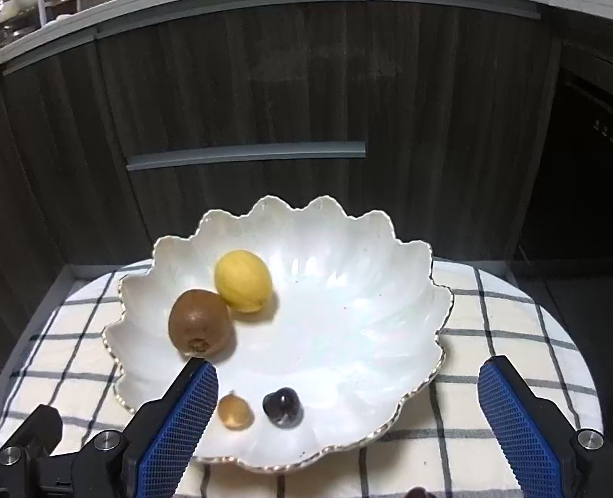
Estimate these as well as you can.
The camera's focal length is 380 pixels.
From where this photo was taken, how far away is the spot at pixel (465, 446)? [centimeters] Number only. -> 24.8
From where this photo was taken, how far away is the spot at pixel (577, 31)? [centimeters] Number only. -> 49.7
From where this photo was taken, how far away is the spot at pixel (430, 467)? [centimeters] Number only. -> 24.0
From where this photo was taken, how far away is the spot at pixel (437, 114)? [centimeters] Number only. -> 74.2
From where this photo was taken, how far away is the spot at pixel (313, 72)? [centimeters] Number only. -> 71.6
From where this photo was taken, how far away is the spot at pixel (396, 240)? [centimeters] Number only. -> 35.5
